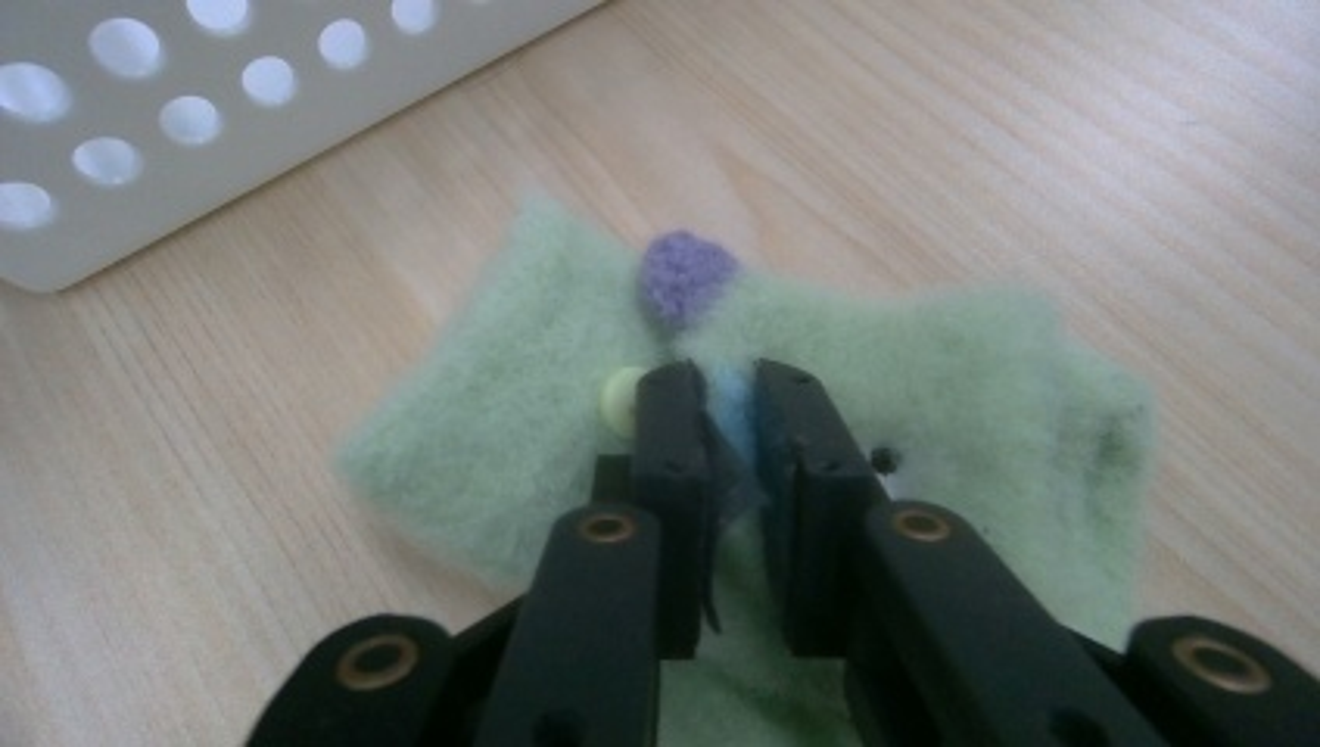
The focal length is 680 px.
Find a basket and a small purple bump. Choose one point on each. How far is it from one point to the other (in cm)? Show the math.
Basket: at (185, 141), depth: about 11.9 cm
Small purple bump: at (689, 275), depth: about 10.5 cm
Difference in the image plane: about 9.3 cm
Depth difference = 11.9 - 10.5 = 1.4 cm
Straight-line distance = sqrt(difference in the image plane^2 + depth difference^2) = sqrt(9.3^2 + 1.4^2) = 9.4 cm
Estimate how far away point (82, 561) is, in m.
0.111
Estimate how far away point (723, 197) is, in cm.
13.8
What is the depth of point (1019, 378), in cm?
9.4
